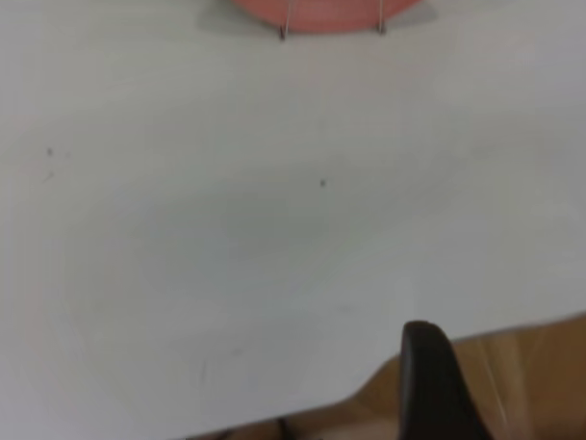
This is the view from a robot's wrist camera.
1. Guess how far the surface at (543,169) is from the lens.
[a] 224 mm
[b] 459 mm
b
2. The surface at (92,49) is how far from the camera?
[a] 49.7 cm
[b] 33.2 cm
a
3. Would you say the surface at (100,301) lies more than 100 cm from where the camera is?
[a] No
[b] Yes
a
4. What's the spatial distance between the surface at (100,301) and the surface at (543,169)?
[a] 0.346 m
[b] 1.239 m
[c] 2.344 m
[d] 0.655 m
a
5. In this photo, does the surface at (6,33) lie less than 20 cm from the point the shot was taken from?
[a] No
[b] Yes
a
